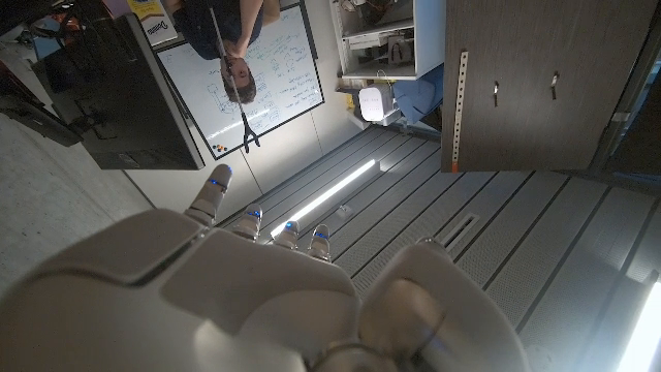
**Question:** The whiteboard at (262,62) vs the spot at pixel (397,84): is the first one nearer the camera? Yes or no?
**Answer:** No.

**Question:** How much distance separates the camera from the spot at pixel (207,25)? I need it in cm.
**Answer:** 129.5 cm.

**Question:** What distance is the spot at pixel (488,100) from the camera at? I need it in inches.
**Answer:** It's 35.9 in away.

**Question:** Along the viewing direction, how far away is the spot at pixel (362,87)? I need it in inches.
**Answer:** Depth: 69.4 in.

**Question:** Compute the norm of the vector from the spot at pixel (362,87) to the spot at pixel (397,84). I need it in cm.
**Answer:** My estimate is 52.0 cm.

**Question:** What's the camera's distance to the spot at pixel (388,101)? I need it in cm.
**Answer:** The depth is 155.2 cm.

